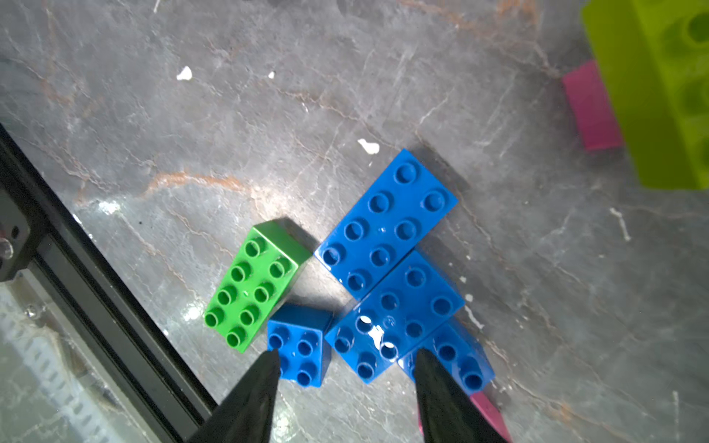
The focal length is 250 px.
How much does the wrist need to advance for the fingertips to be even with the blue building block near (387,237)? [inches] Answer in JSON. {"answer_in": 1.4}
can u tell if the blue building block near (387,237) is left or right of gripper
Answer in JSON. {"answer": "right"}
